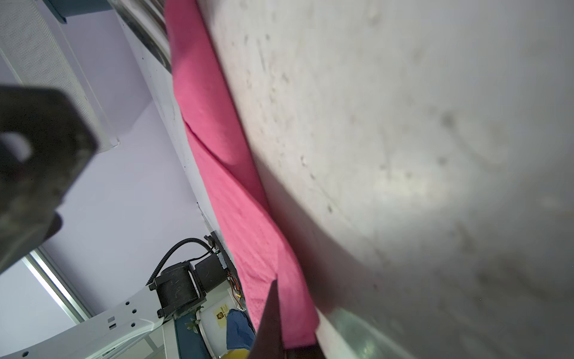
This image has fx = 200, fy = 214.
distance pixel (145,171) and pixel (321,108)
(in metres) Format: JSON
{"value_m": 0.721}
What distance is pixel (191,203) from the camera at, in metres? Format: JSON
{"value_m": 0.711}
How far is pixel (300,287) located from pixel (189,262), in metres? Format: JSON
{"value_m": 0.422}
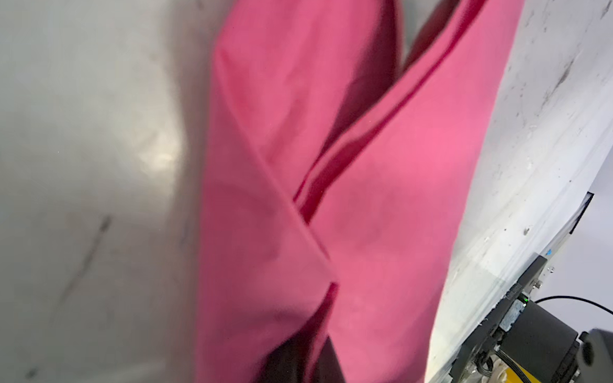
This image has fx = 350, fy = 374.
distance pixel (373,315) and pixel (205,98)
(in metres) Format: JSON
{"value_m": 0.081}
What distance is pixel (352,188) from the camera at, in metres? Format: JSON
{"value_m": 0.075}
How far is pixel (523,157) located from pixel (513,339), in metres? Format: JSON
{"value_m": 0.276}
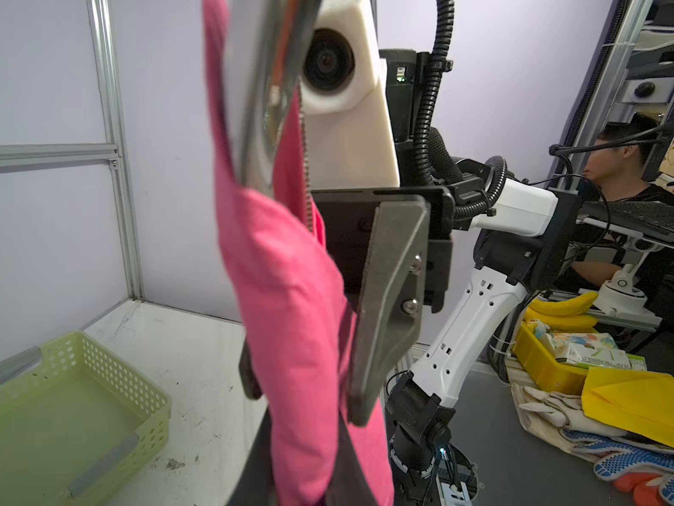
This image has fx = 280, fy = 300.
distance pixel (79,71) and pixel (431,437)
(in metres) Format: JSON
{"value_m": 0.921}
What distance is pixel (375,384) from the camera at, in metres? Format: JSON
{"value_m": 0.095}
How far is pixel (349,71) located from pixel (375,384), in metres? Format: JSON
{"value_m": 0.108}
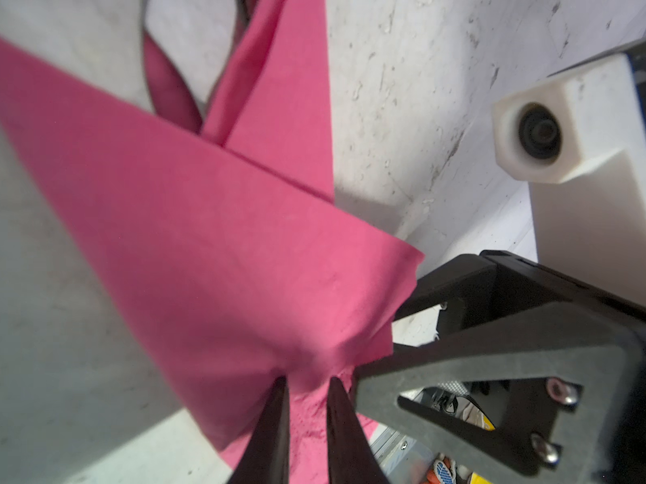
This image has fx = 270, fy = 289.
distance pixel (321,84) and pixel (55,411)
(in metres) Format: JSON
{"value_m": 0.099}
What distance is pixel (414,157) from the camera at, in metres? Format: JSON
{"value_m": 0.118}
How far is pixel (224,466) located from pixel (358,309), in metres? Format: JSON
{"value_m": 0.084}
